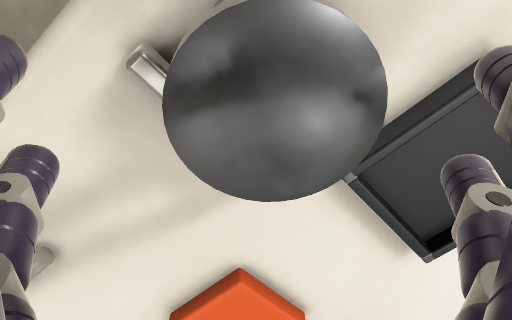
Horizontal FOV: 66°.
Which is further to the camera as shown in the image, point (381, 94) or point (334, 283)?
point (334, 283)

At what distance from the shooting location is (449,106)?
0.32 meters

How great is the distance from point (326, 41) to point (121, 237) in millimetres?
312

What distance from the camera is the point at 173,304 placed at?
48.0cm

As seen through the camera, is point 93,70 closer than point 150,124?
Yes

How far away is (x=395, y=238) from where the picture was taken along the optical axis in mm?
434

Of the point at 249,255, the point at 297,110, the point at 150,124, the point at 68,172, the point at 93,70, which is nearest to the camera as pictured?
the point at 297,110

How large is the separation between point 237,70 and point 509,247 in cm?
15.4

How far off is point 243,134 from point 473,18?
0.702ft

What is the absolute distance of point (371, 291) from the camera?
482 mm

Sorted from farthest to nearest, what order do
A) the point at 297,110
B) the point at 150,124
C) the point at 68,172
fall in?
1. the point at 68,172
2. the point at 150,124
3. the point at 297,110

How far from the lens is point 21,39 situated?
1.03 meters

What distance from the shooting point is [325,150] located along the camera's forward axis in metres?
0.24

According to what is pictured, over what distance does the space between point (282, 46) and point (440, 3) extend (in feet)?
0.56

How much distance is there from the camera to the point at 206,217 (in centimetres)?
40.6

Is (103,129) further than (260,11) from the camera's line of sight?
Yes

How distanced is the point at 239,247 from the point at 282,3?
0.965ft

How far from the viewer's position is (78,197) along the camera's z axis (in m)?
0.39

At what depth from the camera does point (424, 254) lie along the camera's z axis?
0.41 metres

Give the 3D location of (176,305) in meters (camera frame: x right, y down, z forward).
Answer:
(-0.096, 0.176, 0.481)

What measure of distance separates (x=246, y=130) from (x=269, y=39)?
0.176 ft

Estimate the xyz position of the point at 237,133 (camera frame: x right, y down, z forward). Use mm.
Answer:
(-11, -15, 229)

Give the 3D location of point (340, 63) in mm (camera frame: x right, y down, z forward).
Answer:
(44, -51, 209)
